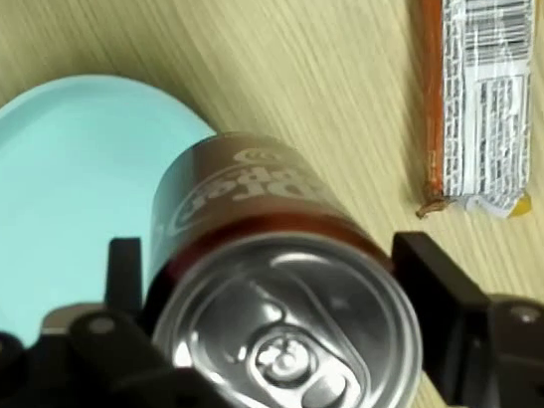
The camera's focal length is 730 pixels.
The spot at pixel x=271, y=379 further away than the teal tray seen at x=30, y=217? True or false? false
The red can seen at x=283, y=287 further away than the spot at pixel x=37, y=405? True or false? true
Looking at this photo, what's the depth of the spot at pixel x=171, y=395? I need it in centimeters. about 9.4 cm
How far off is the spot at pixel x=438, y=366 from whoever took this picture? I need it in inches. about 6.0 in
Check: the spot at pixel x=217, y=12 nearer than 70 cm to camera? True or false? true
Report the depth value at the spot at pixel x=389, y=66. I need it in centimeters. about 33.8 cm
